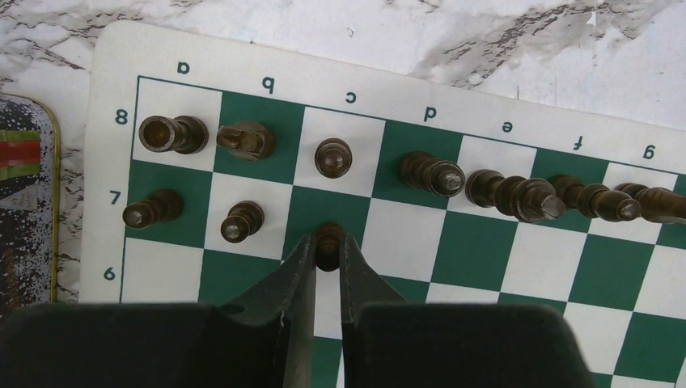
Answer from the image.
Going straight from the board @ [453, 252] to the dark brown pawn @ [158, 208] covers one hundred thirty-six millimetres.
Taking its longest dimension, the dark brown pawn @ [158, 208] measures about twenty-eight millimetres.
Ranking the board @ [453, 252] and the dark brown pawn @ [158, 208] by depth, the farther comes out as the board.
